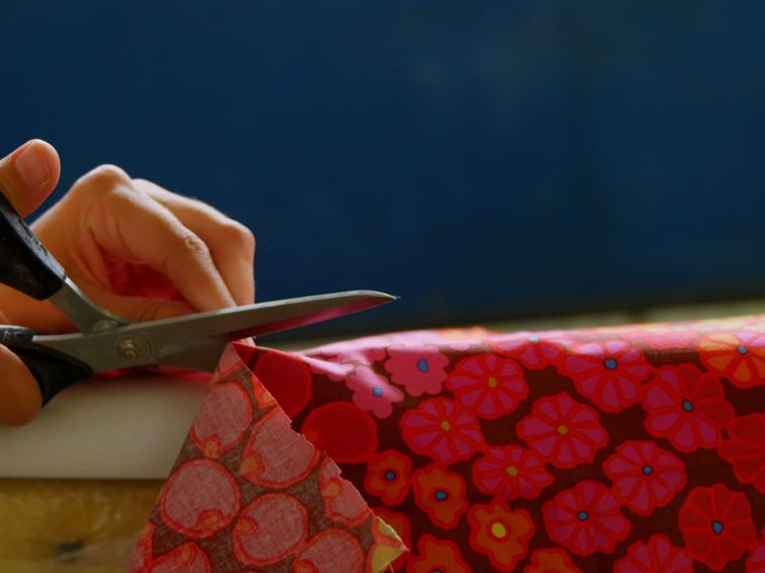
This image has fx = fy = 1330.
<question>length the scissors blade at (205, 330) please</question>
<answer>~5.4 inches</answer>
<question>will need to grip the scissors blade at (205, 330), how wide is it</question>
<answer>~0.8 inches</answer>
